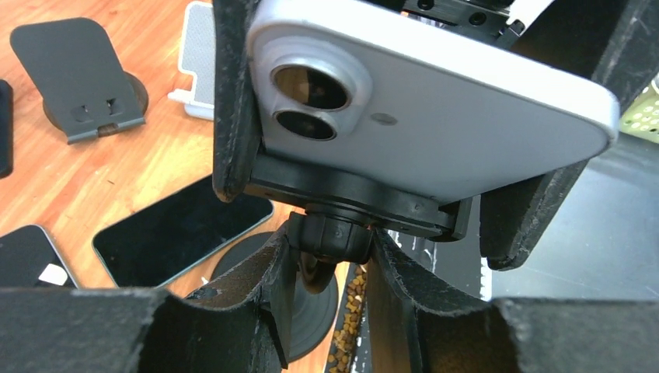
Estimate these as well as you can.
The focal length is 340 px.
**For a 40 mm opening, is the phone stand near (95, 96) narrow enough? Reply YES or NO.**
NO

